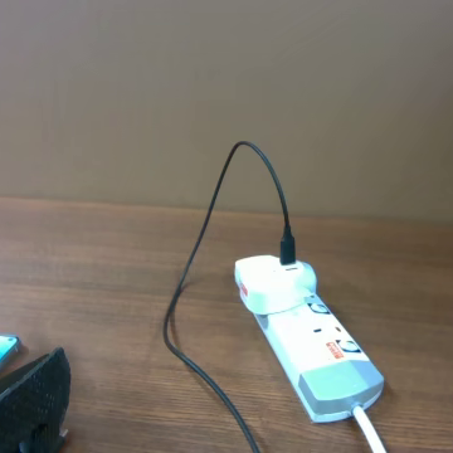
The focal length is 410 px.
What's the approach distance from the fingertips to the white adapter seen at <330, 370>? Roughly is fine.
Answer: about 0.17 m
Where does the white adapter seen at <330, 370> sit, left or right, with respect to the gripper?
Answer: right
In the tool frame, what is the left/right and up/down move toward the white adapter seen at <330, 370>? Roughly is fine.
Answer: 0.05 m right, 0.16 m down
